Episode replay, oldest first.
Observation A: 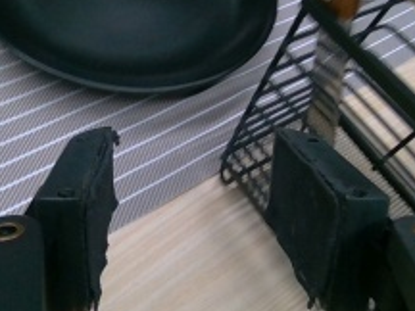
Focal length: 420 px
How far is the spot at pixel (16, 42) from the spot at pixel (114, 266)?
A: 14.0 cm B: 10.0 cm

A

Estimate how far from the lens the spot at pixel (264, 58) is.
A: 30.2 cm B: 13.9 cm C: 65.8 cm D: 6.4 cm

A

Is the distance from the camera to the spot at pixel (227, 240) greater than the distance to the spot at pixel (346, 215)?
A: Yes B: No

A

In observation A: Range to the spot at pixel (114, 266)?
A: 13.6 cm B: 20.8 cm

B

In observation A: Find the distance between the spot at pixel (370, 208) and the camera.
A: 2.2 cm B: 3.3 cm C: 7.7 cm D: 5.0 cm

C

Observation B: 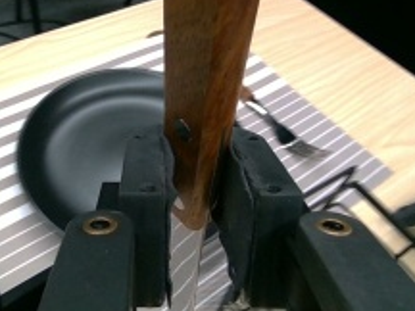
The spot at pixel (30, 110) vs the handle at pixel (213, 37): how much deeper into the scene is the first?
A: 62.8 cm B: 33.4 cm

B

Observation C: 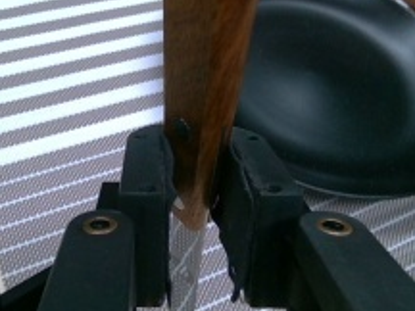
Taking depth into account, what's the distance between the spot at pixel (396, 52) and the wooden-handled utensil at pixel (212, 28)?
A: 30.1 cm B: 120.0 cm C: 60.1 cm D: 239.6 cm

A

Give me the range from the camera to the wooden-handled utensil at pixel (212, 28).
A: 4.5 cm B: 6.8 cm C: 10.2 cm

B

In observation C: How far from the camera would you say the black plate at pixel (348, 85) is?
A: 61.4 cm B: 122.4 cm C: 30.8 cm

C

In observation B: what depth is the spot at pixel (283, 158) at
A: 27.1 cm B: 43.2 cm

B

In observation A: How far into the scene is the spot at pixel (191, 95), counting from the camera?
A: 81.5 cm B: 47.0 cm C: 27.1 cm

C

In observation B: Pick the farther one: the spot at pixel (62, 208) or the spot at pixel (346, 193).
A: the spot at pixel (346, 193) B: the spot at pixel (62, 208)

A

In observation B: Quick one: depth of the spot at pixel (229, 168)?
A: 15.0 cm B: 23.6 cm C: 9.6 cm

C

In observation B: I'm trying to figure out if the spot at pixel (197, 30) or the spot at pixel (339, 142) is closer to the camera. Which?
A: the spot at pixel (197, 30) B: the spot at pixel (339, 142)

A

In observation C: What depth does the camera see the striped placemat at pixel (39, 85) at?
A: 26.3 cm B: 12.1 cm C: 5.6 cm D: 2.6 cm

A

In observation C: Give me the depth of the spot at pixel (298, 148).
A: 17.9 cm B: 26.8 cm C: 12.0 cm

B

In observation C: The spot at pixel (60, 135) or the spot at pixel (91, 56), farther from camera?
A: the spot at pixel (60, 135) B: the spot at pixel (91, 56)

B

